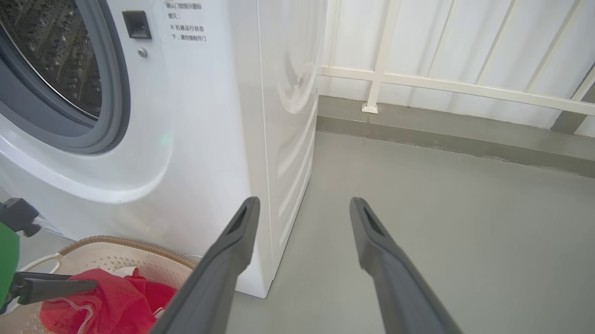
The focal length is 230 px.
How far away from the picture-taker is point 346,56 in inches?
37.47

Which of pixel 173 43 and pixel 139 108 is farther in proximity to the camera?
pixel 139 108

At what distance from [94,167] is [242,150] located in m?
0.281

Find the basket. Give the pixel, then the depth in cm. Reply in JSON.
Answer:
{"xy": [121, 240], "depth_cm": 39.3}

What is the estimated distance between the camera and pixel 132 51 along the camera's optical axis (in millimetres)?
202

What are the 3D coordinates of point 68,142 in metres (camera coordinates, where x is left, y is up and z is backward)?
(0.330, 0.035, -0.323)

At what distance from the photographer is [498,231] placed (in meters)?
0.601

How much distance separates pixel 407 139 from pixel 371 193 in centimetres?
37.6

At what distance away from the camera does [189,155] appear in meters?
0.236

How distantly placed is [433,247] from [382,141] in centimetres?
49.4

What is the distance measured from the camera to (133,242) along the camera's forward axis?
0.390 m

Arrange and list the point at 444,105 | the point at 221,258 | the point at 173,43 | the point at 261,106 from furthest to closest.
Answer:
1. the point at 444,105
2. the point at 261,106
3. the point at 173,43
4. the point at 221,258

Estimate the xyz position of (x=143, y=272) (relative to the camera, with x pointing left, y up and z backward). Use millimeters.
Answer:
(273, -192, -408)

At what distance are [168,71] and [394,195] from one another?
689 mm

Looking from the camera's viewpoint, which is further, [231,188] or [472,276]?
[472,276]

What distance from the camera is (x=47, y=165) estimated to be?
372 millimetres

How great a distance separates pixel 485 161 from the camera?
0.870 m

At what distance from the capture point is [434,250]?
1.809ft

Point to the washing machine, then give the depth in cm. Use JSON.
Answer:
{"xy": [209, 115], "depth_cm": 20.0}
